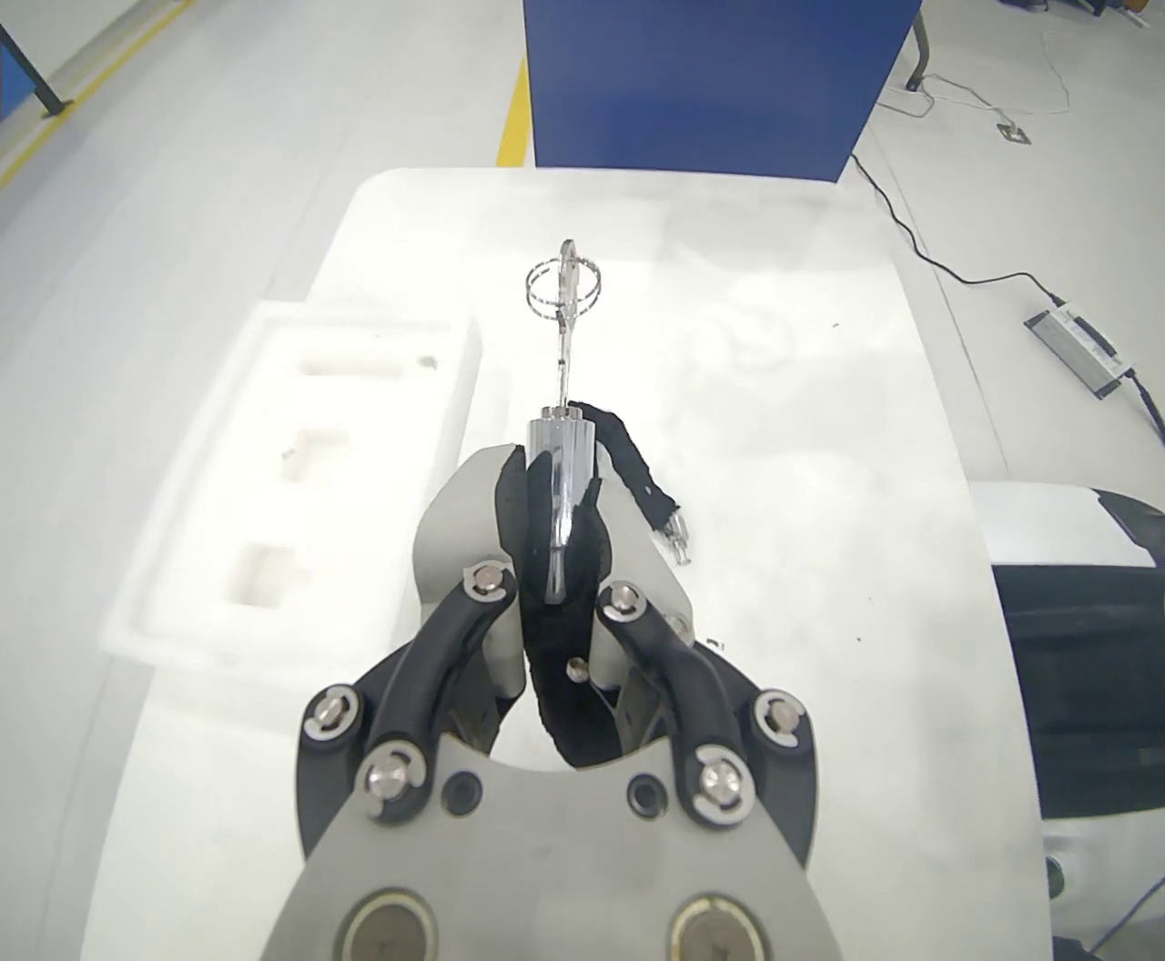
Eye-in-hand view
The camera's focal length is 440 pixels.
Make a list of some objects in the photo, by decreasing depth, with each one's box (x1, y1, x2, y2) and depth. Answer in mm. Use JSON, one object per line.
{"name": "blue panel", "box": [524, 0, 919, 180], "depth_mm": 449}
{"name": "white foam tray", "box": [102, 302, 481, 688], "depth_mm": 290}

